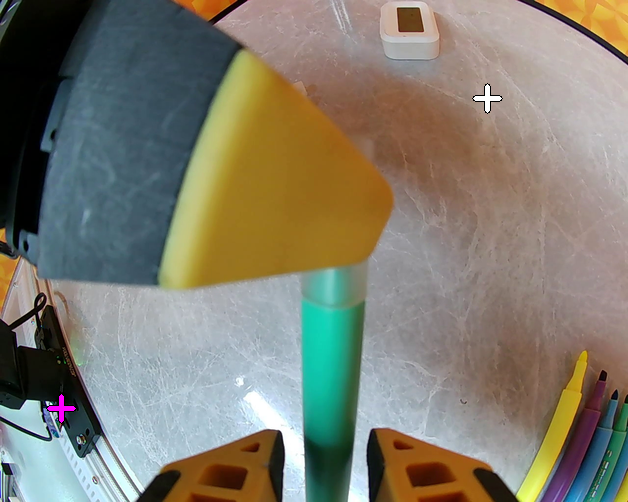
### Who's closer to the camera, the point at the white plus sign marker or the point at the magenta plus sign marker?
Pretty sure it's the point at the white plus sign marker.

